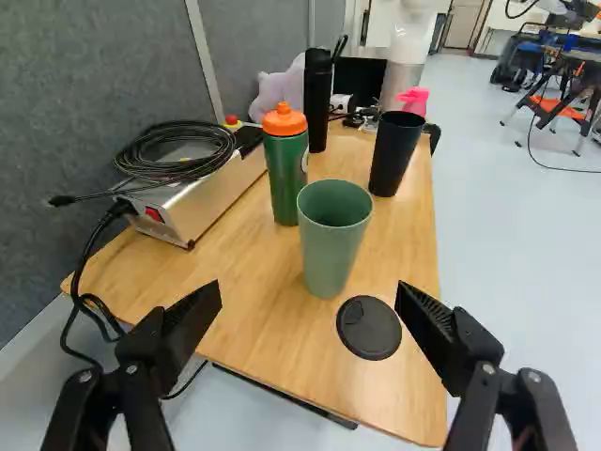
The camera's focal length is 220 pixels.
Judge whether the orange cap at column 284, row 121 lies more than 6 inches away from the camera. yes
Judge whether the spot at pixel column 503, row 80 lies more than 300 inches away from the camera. no
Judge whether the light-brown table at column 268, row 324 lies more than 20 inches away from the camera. no
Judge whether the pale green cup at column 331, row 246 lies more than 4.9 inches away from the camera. yes
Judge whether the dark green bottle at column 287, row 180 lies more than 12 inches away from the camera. yes
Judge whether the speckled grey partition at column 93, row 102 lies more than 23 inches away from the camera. no
